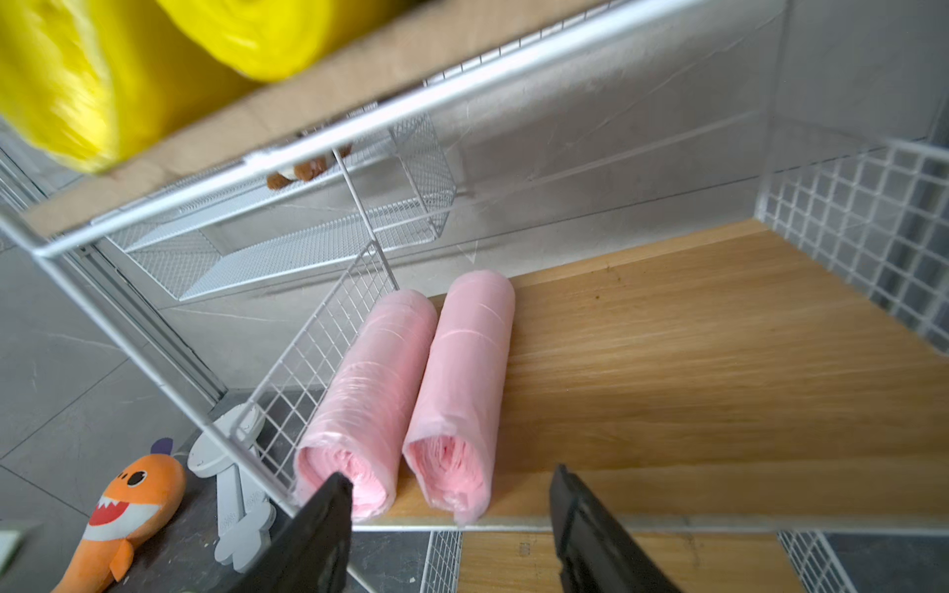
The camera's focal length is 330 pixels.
Query: To push the pink roll located at (459, 480) away from the yellow roll located at (268, 38), should I put my hand on the right or left side of the pink roll located at (459, 480), as seen from the camera?
Result: Left
Query: If the yellow roll located at (268, 38) slid into the pink roll located at (459, 480), which way would the pink roll located at (459, 480) get knocked from the camera's view, right or left?
Result: Right
